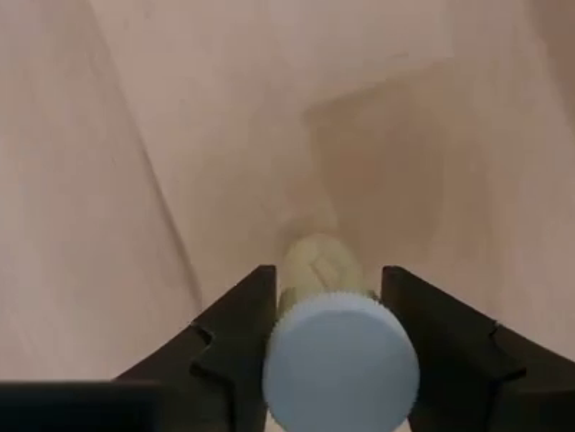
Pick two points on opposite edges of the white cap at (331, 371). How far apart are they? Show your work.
Physical size: about 2.4 cm
Edges: (264, 371), (417, 371)
Apparent size = 417 - 264 = 153 px
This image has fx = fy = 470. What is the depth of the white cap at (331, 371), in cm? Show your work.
Distance = focal length * physical size / apparent size = 470 * 2.4 / 153 = 7.4 cm
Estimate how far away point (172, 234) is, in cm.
13.3
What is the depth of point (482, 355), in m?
0.065
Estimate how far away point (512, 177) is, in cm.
12.5
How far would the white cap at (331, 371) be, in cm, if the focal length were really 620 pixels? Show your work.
Distance = focal length * physical size / apparent size = 620 * 2.4 / 153 = 9.7 cm
